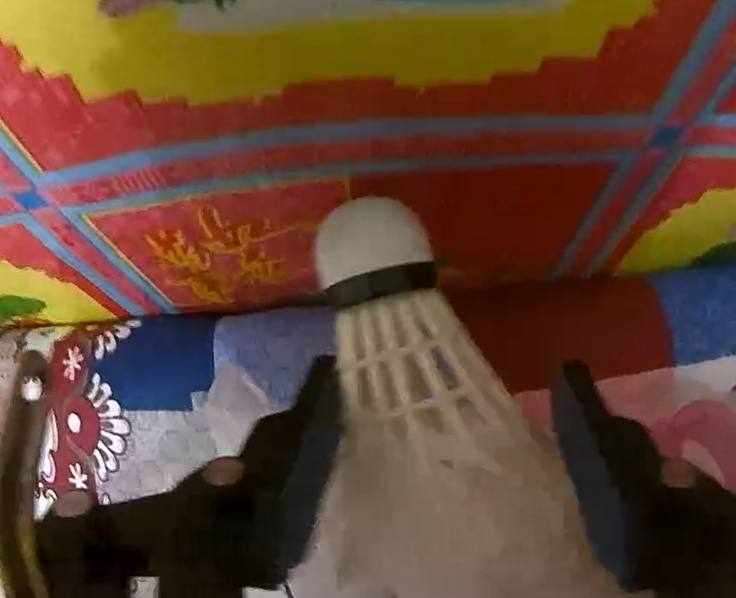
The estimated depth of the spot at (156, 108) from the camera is 3.2 inches.
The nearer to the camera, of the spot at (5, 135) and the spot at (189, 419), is the spot at (5, 135).
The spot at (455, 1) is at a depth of 2.6 inches.
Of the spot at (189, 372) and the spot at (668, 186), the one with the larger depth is the spot at (189, 372).
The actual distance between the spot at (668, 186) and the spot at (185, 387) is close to 5.8 inches.
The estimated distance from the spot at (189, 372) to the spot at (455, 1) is 5.1 inches.
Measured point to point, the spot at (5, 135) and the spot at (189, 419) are 3.8 inches apart.
